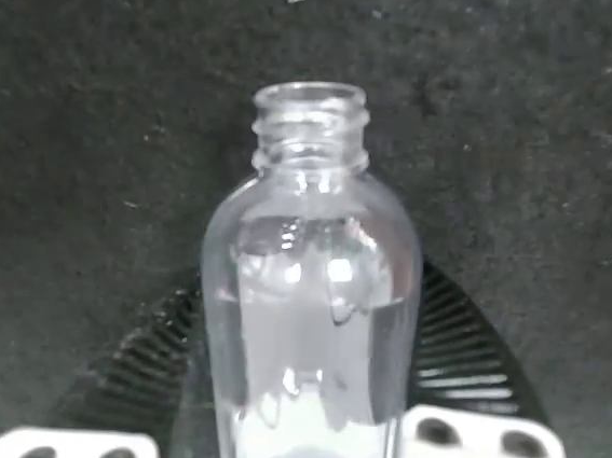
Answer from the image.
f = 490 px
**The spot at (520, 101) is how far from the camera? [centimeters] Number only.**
10.6

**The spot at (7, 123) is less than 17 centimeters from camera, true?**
Yes.

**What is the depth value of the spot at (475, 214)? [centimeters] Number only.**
11.7

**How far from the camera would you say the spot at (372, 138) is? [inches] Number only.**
4.2

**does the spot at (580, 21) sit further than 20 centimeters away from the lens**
No.

